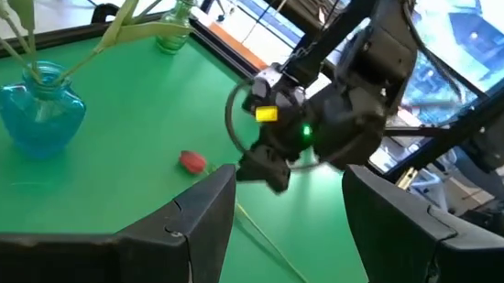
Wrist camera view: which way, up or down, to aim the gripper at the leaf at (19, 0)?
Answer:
Up.
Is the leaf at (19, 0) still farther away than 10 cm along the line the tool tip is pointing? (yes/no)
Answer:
Yes.
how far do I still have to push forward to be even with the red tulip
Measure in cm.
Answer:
Around 34.4 cm.
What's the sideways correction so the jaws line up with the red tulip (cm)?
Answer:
Left: 11.2 cm.
